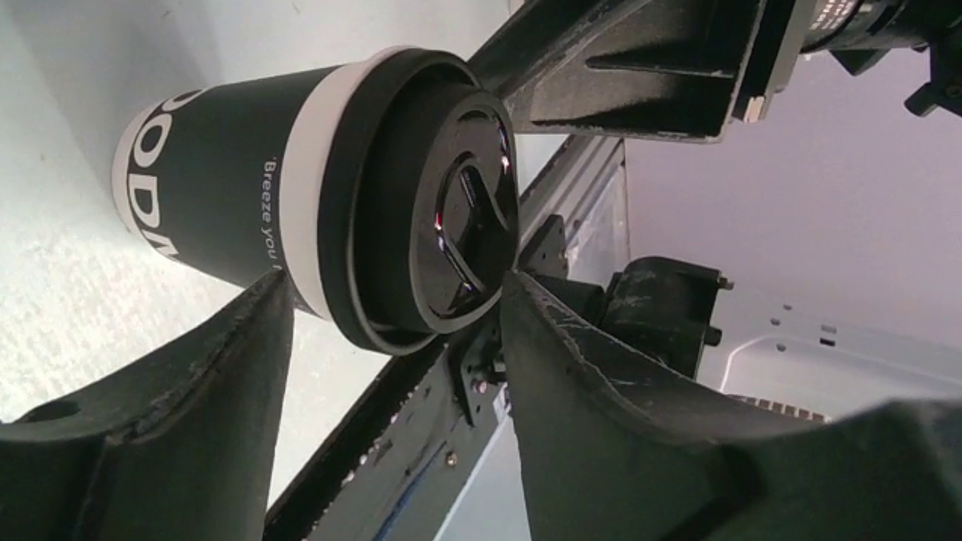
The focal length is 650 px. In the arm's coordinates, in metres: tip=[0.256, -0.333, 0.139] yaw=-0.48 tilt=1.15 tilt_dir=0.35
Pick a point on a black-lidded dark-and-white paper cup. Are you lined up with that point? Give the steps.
Black-lidded dark-and-white paper cup: at (325, 174)
Where the gripper would land, going straight down: (331, 274)
Error right in the picture ~ 0.002 m
Error up in the picture ~ 0.024 m
Picture right, in the arm's axes = (cos(yaw), sin(yaw)) = (cos(-0.48), sin(-0.48)) = (0.887, -0.462)
Picture up, in the arm's axes = (-sin(yaw), cos(yaw)) = (0.462, 0.887)
Move = error right * picture right + error up * picture up = 0.002 * (0.887, -0.462) + 0.024 * (0.462, 0.887) = (0.013, 0.020) m
Target = tip + move = (0.256, -0.333) + (0.013, 0.020) = (0.269, -0.313) m
Distance to move = sqrt(0.013**2 + 0.020**2) = 0.024 m
Lined up (within 0.02 m)? 0.024 >= 0.02, so no
